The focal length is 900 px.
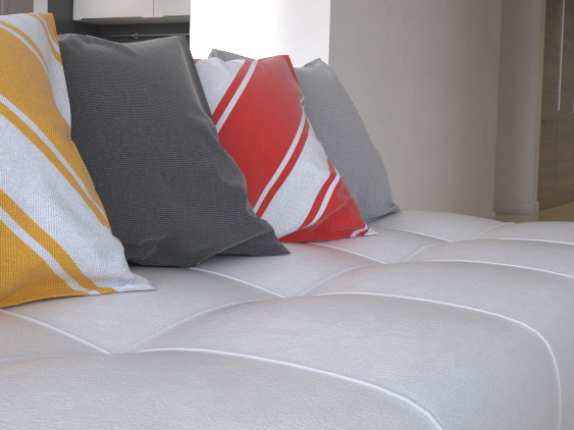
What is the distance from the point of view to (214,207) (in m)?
1.51

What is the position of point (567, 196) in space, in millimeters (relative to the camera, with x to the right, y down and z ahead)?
(2639, -177, 8423)

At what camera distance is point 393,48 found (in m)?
4.55

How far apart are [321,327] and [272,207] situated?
708mm

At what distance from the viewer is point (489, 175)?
6121 millimetres

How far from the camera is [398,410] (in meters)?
0.85

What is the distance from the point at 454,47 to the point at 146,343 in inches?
179

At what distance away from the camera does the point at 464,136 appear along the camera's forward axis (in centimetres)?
560

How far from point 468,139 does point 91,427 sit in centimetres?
518

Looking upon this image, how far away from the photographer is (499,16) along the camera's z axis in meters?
6.06

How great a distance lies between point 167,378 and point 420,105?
425cm

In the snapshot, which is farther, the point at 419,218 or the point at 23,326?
the point at 419,218

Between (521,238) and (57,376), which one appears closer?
(57,376)

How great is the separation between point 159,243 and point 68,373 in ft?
2.06

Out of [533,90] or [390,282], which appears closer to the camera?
[390,282]

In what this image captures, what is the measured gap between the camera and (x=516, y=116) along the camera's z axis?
7.15 meters

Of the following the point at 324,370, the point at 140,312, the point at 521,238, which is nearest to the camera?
the point at 324,370

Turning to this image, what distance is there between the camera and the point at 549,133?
24.6ft

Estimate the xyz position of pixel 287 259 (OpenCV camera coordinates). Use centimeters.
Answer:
(0, 8, 160)

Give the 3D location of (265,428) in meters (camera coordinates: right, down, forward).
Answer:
(-0.02, 0.17, 0.73)

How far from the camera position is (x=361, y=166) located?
219 cm

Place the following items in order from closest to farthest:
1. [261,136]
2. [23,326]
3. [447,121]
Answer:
[23,326] → [261,136] → [447,121]

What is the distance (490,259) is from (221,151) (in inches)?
21.9
